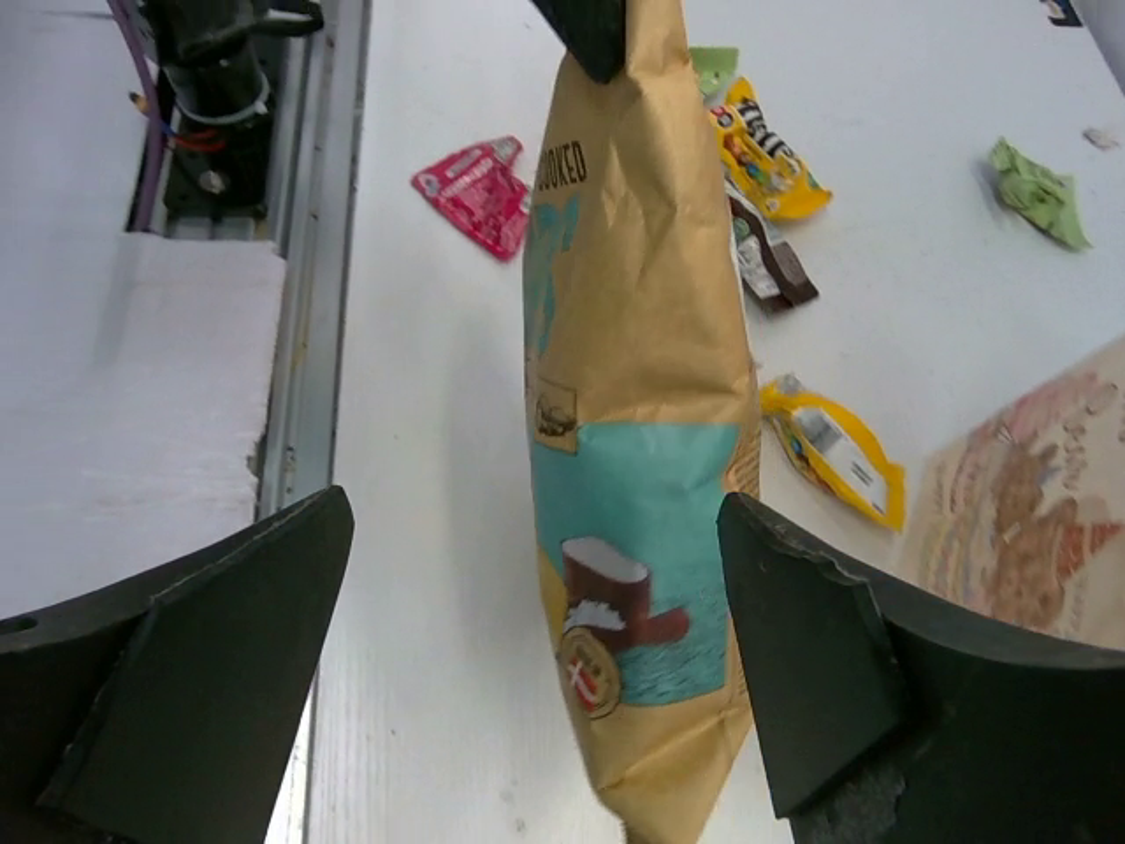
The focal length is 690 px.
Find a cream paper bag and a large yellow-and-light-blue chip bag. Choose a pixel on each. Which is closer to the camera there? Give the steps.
Cream paper bag: pixel (1037, 510), depth ≈ 30.2 cm
Large yellow-and-light-blue chip bag: pixel (642, 422), depth ≈ 19.5 cm
Depths: 19.5 < 30.2
Closer: large yellow-and-light-blue chip bag
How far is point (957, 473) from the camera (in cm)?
41.7
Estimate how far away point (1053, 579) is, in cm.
26.1
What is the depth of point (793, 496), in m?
0.443
